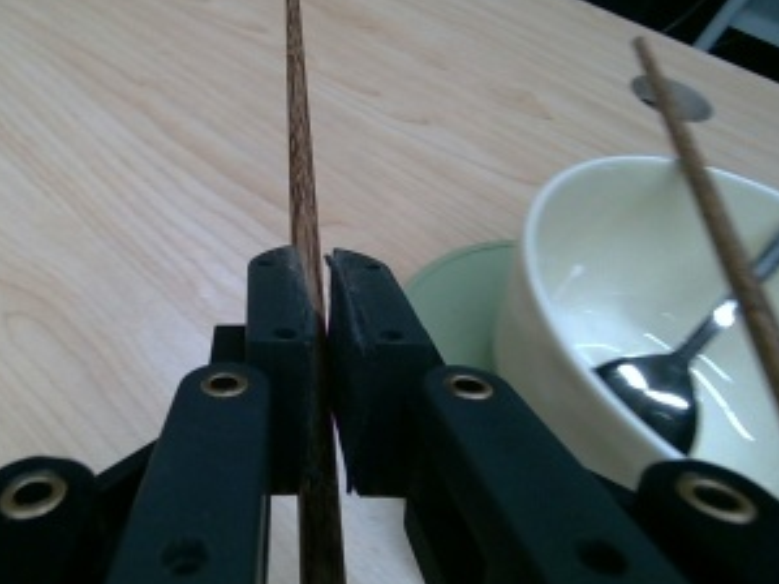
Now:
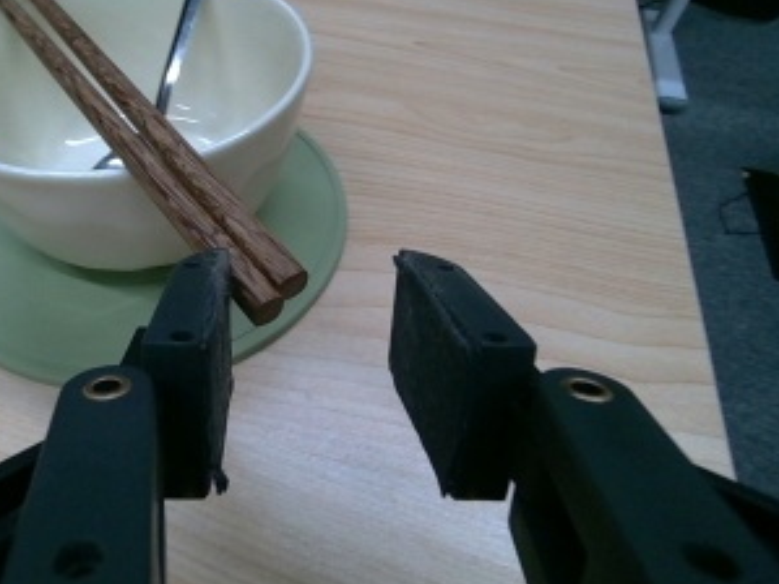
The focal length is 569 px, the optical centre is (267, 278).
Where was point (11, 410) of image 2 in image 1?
out of view
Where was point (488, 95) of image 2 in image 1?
out of view
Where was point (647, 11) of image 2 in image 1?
out of view
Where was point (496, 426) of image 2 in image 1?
on the gripper
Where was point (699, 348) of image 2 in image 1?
out of view
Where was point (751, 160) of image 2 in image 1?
out of view
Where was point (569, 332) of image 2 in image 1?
out of view
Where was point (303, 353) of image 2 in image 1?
out of view
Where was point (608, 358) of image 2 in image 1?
out of view
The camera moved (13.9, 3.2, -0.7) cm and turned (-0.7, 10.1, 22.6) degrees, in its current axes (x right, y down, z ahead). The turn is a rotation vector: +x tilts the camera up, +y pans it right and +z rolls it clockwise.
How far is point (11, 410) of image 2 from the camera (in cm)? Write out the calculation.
Match in image 1: out of view, so can't triangulate
Depth ~ 17.3 cm
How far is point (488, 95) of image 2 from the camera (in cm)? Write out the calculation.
Match in image 1: out of view, so can't triangulate
Depth ~ 27.9 cm
